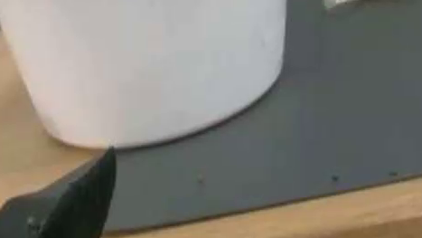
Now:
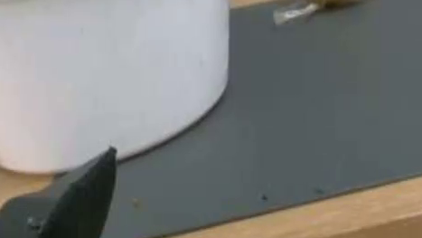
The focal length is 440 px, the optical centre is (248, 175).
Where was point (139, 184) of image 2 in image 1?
[201, 161]
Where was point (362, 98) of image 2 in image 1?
out of view
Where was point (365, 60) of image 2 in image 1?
out of view
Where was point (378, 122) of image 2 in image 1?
out of view
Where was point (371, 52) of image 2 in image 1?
out of view
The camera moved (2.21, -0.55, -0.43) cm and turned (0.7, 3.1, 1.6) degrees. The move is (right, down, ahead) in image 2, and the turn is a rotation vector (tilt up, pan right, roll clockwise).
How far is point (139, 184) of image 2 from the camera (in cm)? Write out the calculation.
Match in image 1: (201, 161)
Lens distortion: small
Without the rotation = (201, 161) rotated by (-0.7, -3.1, -1.6) degrees = (176, 168)
Parallax in x = 176 - 139 = 37 px
Pixels from centre = 176 - 248 = -72 px
Depth = (focal length * move right - pixels from centre * move ahead) / parallax = (440 * 2.21 - (-72) * (-0.43)) / 37 = (972.4 - 30.96) / 37 = 941.44 / 37 = 25.4 cm
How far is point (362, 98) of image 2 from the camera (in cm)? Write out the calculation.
Match in image 1: out of view, so can't triangulate
Depth by eye ~ 30.2 cm
